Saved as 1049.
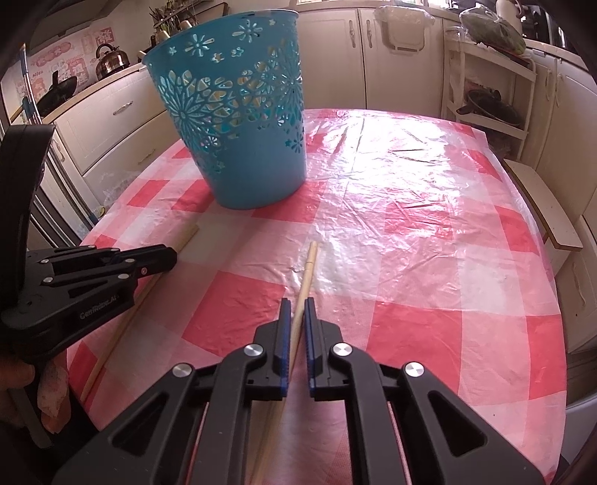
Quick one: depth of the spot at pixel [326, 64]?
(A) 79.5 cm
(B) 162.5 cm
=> (A) 79.5 cm
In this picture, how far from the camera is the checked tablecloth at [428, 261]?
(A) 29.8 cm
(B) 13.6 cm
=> (B) 13.6 cm
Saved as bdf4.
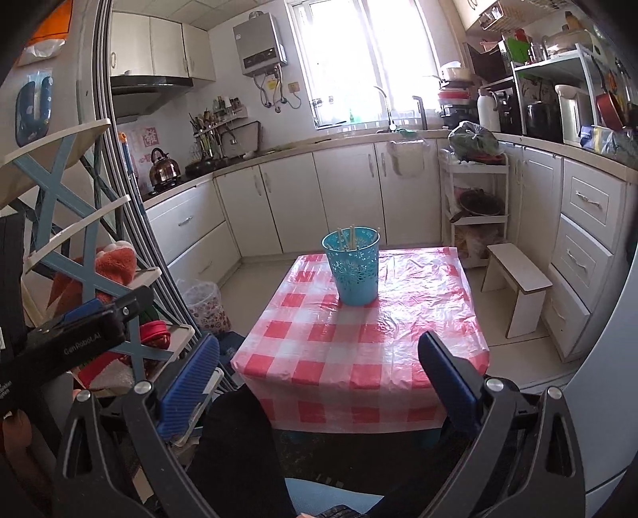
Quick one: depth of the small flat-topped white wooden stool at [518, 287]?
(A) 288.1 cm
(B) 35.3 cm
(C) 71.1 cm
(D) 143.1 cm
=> (C) 71.1 cm
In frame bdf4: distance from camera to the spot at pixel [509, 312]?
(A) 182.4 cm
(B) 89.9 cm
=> (B) 89.9 cm
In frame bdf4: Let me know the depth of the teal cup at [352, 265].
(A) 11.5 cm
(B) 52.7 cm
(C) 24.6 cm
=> (B) 52.7 cm
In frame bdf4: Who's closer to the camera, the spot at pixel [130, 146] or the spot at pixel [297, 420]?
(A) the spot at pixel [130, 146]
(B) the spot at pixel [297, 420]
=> (B) the spot at pixel [297, 420]
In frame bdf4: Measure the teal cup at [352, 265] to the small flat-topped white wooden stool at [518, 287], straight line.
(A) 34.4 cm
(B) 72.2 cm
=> (B) 72.2 cm
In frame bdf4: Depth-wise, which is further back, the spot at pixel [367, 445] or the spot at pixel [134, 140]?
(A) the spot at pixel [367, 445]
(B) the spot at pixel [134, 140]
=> (B) the spot at pixel [134, 140]
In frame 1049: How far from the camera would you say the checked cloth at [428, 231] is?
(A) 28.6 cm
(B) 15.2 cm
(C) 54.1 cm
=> (B) 15.2 cm
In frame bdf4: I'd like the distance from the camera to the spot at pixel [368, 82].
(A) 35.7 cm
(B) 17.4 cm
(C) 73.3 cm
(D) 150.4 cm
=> (D) 150.4 cm
